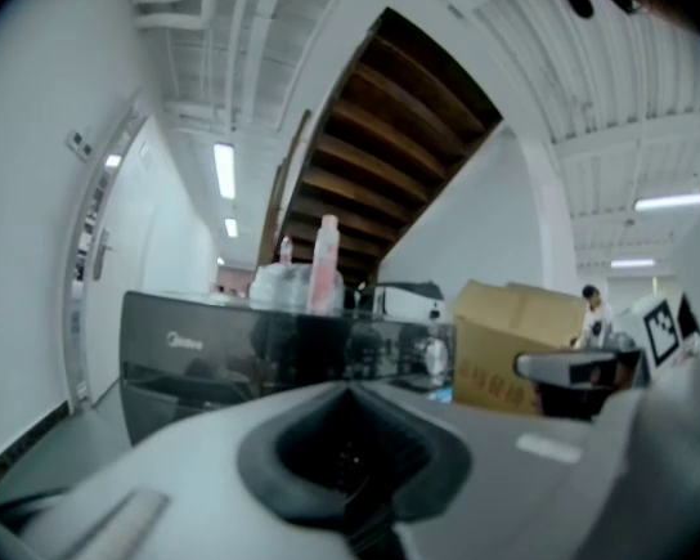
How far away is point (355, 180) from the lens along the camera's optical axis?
61.60 inches

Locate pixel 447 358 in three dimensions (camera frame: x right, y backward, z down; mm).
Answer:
(188, -335, 150)

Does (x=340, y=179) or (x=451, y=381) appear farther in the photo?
(x=340, y=179)

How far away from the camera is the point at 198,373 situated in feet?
0.588

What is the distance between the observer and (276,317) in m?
0.225

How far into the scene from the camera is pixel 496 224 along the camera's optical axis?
1.297 m

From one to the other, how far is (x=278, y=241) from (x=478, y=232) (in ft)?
5.805

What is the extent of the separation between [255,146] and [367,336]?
90.08 inches

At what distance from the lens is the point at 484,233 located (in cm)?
137.6

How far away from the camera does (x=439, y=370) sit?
1.026 ft

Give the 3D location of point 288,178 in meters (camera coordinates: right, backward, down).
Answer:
(-0.561, -1.640, -0.949)

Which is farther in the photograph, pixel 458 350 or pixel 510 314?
pixel 458 350

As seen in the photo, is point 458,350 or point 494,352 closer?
point 494,352

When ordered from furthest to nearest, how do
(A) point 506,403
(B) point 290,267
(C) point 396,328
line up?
(B) point 290,267 > (A) point 506,403 > (C) point 396,328

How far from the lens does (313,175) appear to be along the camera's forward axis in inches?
54.43

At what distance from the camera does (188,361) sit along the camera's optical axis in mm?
177

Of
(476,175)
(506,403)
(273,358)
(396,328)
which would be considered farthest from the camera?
(476,175)

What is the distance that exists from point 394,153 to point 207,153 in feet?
7.194

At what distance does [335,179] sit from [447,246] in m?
1.142

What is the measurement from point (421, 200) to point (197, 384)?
6.520ft

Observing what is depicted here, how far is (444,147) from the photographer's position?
4.485ft

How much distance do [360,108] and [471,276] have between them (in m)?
1.514

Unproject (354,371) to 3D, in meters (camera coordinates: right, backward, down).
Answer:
(0.007, -0.254, 0.128)
